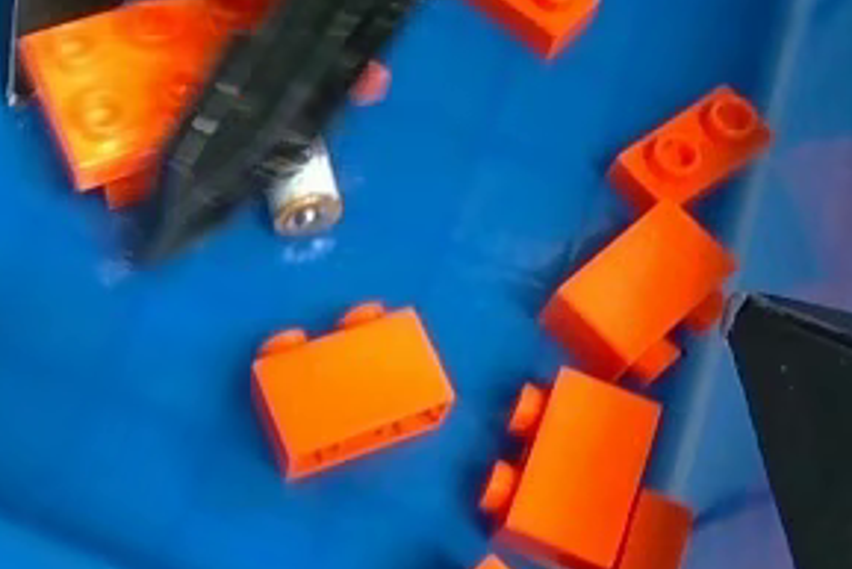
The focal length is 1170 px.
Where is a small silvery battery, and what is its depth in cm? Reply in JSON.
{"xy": [305, 190], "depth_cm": 20.4}
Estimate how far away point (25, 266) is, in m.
0.207
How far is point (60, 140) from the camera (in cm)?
19.9
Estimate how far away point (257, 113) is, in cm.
18.4
